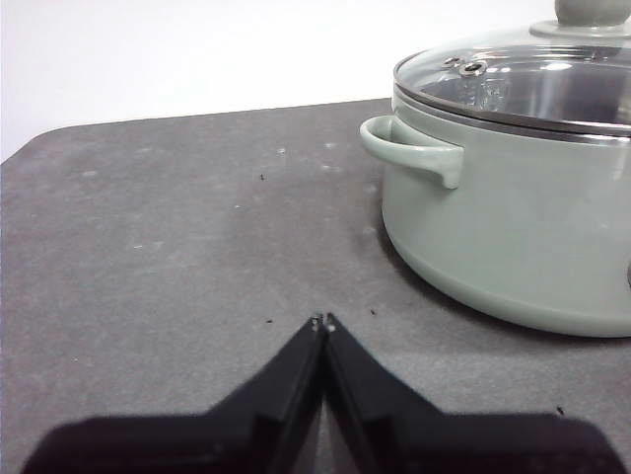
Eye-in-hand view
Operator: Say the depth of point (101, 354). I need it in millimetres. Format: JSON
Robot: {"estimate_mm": 295}
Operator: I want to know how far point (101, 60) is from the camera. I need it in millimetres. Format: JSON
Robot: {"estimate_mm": 701}
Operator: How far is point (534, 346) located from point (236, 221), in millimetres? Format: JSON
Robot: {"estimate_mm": 279}
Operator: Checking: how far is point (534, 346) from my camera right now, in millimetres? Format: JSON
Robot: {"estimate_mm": 279}
